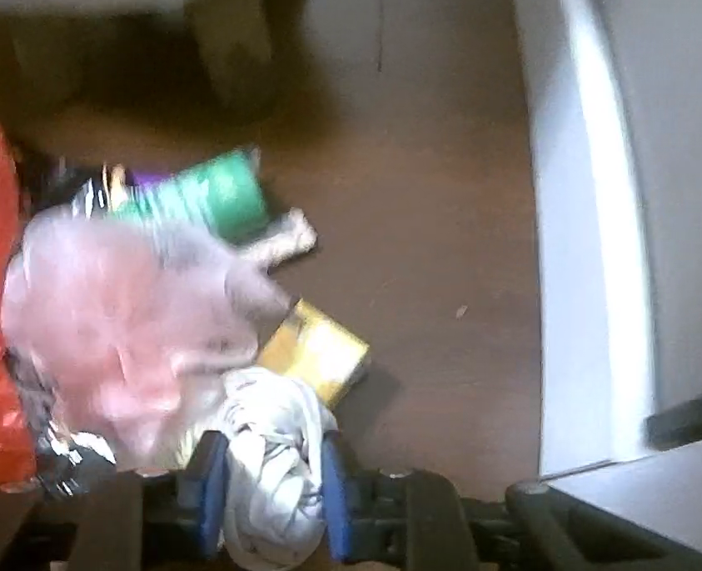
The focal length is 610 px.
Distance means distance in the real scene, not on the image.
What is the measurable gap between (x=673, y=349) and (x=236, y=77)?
0.973 ft

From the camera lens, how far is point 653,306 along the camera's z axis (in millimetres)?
255

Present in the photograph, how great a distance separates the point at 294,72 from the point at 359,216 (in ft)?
0.412

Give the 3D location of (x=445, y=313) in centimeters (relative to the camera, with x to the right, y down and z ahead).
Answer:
(6.0, 1.7, 38.4)

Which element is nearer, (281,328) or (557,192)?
(281,328)

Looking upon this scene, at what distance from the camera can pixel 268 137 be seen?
1.351ft

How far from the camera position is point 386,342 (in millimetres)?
375

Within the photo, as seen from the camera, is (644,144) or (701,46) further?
(644,144)

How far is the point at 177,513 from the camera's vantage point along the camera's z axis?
3.52 inches

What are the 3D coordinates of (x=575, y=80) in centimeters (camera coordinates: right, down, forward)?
(13.9, -12.5, 34.3)

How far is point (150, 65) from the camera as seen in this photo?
423 mm

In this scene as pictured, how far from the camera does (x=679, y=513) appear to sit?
0.606 ft

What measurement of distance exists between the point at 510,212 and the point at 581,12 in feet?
0.473

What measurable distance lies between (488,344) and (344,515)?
0.296m

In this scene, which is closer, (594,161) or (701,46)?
(701,46)

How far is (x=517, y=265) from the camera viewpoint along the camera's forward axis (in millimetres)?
396

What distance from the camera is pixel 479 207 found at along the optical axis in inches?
16.13
